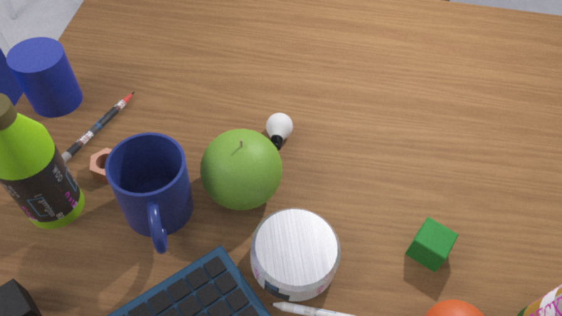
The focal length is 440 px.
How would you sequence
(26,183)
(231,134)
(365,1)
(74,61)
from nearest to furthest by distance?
(26,183), (231,134), (74,61), (365,1)

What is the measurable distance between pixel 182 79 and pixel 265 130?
136mm

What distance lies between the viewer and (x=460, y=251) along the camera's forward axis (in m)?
0.460

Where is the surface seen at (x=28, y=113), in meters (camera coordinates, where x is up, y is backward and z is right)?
(0.053, -0.530, -0.302)

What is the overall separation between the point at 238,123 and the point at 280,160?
0.386ft

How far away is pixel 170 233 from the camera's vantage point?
0.449 meters

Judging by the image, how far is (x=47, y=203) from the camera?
410 mm

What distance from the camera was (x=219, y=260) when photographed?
419mm

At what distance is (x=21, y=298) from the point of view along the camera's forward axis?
0.372 metres

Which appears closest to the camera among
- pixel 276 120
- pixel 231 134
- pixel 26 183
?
pixel 26 183

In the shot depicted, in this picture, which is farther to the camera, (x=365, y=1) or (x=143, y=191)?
(x=365, y=1)

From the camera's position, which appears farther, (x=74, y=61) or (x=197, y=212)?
(x=74, y=61)

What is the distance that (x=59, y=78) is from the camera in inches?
19.46

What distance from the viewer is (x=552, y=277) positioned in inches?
17.68

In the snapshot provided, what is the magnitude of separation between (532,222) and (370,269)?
19.6 centimetres

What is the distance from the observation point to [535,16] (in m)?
0.715

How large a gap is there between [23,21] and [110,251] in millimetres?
1821

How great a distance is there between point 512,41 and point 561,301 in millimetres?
451

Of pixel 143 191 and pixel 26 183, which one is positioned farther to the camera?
pixel 143 191

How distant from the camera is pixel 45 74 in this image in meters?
0.479

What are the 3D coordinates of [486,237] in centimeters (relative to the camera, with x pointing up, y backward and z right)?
(-8.5, -47.1, 21.9)

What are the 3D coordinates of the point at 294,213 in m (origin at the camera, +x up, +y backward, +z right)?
(-0.054, -0.433, 0.013)

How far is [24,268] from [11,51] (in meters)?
0.239
